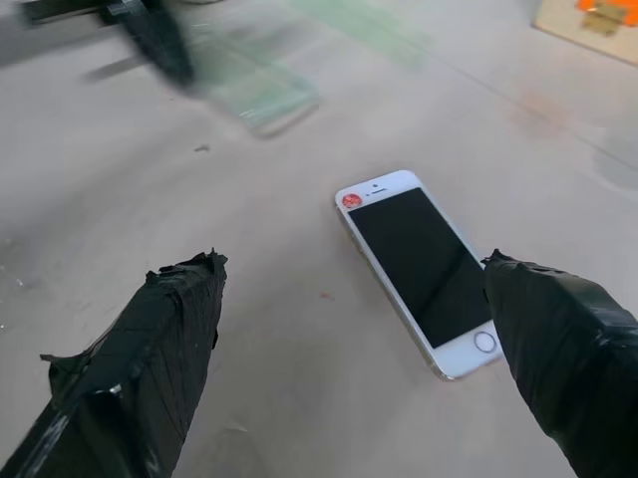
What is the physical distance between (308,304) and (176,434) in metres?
0.124

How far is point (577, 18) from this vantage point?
1.053 feet

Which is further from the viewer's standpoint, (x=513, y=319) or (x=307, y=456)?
(x=307, y=456)

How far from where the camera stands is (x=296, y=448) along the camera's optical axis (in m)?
0.156

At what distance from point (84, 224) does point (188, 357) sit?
0.173 m

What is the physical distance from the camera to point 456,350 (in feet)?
0.592

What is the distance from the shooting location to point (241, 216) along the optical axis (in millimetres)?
220

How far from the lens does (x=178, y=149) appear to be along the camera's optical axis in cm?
24.6

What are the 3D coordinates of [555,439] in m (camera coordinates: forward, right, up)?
(0.072, 0.045, -0.037)

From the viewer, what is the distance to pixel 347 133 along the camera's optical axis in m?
0.261

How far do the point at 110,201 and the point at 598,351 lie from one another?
0.232 metres

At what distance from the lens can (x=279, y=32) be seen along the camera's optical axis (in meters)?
0.326

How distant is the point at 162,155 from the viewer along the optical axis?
0.798 ft

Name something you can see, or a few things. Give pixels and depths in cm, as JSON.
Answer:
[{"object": "white smartphone", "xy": [424, 268], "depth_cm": 20.4}]

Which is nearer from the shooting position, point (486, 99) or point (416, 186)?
point (416, 186)

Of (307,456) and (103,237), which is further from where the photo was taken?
(103,237)

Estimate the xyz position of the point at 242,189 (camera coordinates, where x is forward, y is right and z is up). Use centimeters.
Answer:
(23.1, -4.2, 2.8)

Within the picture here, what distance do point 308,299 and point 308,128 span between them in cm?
12.3
